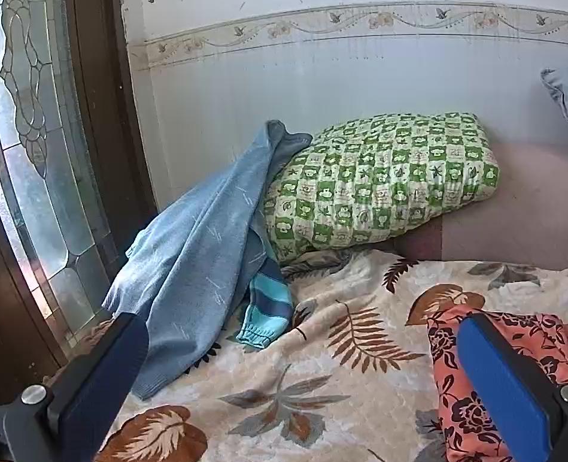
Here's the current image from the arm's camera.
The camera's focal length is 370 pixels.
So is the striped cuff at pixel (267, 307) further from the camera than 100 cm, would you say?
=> nope
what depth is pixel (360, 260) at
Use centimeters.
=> 72.9 cm
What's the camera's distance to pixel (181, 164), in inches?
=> 51.0 in
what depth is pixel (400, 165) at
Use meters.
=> 0.709 m
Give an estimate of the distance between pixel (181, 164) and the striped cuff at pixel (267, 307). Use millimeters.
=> 820 mm
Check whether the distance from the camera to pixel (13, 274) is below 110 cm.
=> yep
